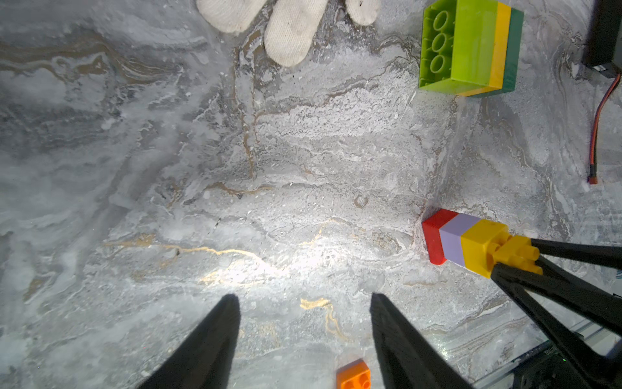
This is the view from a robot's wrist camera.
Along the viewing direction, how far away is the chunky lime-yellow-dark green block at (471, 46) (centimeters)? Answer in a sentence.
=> Its depth is about 17.8 cm.
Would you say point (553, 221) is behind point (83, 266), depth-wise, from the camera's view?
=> yes
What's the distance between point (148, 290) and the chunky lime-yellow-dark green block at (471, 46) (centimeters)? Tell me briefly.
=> Close to 29.4 cm.
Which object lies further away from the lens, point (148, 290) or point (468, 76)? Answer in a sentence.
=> Point (468, 76), it's more distant.
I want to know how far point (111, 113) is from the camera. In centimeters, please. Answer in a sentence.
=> That's 12.2 cm.
